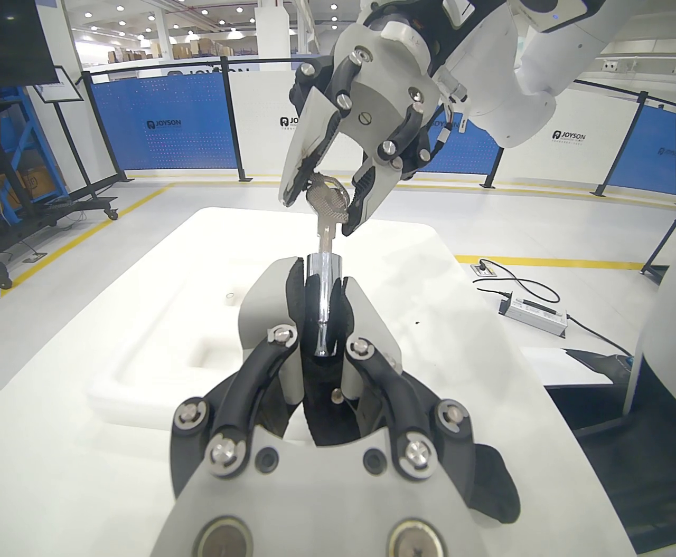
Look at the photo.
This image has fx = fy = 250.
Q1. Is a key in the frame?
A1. Yep

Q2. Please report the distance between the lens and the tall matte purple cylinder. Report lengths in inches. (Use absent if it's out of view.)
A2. absent

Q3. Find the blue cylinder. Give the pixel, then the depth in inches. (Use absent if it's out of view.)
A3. absent

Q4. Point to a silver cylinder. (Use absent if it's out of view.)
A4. (321, 301)

